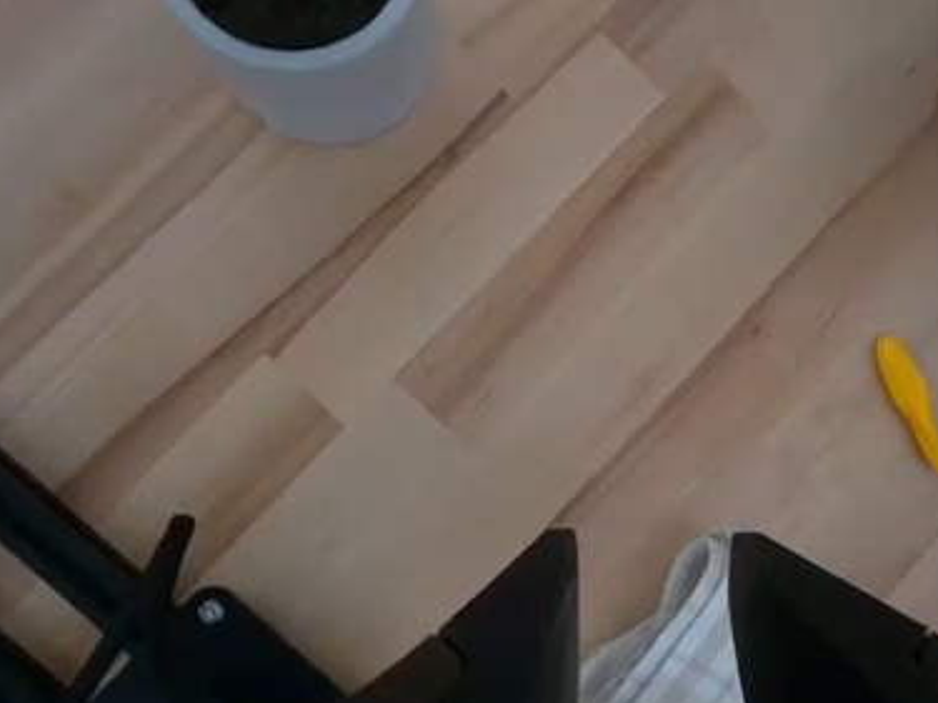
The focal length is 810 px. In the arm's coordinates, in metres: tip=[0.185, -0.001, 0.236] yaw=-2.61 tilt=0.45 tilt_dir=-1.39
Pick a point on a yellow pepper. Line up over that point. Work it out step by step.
Yellow pepper: pixel (901, 374)
Where the gripper would land: (513, 519)
Gap right in the image: about 0.178 m
Gap up in the image: about 0.066 m
Image right, in the arm's axes = (cos(yaw), sin(yaw)) = (cos(-2.61), sin(-2.61)) = (-0.862, -0.507)
Image up, in the arm's axes = (-sin(yaw), cos(yaw)) = (0.507, -0.862)
Move = gap right * image right + gap up * image up = 0.178 * (-0.862, -0.507) + 0.066 * (0.507, -0.862) = (-0.120, -0.147) m
Goal = tip + move = (0.185, -0.001) + (-0.120, -0.147) = (0.065, -0.148) m
Length of the move = sqrt((-0.120)^2 + (-0.147)^2) = 0.190 m
Lined up before moving (within 0.02 m)? 0.190 >= 0.02, so no
